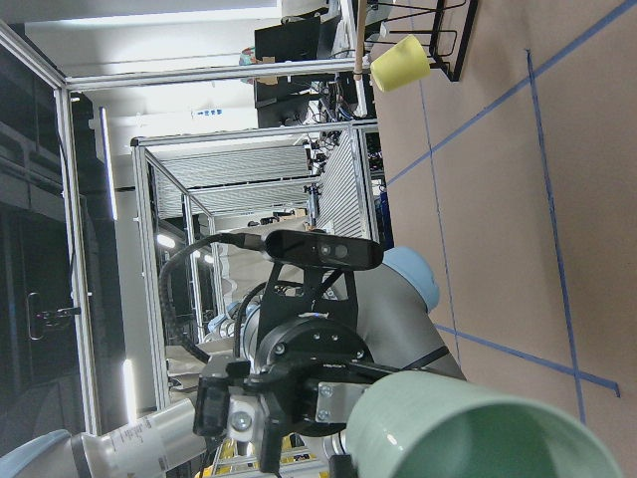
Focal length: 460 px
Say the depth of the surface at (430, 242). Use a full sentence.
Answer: The depth of the surface at (430, 242) is 1.100 meters.
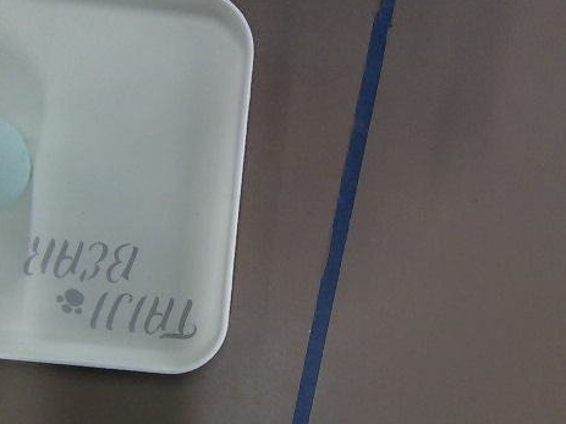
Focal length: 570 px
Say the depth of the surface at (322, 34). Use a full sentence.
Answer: The depth of the surface at (322, 34) is 0.336 meters.
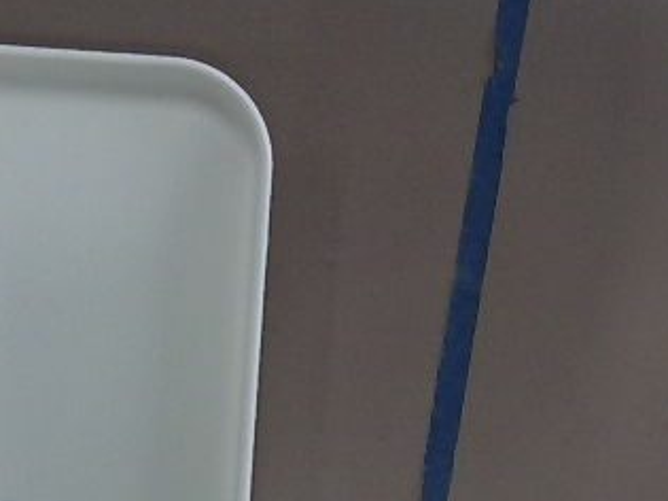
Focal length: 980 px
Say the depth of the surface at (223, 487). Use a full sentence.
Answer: The depth of the surface at (223, 487) is 0.329 meters.
